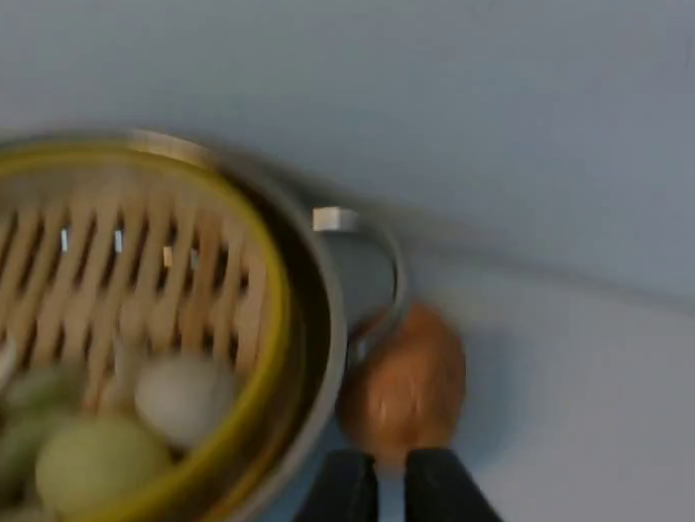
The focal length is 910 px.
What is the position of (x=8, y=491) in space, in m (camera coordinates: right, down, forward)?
(-0.139, 0.094, 0.374)

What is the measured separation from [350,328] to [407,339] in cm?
2.8

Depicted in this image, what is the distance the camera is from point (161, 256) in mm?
449

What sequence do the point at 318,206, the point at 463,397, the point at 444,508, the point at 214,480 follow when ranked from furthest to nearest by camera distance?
the point at 318,206
the point at 463,397
the point at 214,480
the point at 444,508

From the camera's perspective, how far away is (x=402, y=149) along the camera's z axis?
0.459 meters

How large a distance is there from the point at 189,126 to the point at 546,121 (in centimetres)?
19.5

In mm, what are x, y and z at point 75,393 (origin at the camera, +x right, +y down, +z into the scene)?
(-117, 57, 393)

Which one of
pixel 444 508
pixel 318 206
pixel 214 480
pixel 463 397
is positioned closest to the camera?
pixel 444 508

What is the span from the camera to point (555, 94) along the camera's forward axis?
39.8 cm

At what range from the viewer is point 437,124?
0.437m

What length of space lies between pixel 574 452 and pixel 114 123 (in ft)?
0.996

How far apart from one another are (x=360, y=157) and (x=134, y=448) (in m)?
0.193

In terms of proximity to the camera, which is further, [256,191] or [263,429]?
[256,191]

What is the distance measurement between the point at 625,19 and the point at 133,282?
0.249m

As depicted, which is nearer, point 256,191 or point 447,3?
point 447,3

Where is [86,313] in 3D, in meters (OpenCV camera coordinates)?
(-0.120, 0.024, 0.421)

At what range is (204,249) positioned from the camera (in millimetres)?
451

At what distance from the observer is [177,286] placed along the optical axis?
0.432m

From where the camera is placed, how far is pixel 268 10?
412mm

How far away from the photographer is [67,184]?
474mm

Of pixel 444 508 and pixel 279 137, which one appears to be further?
pixel 279 137

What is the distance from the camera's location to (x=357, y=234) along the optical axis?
1.548 feet

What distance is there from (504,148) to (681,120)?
0.082 m
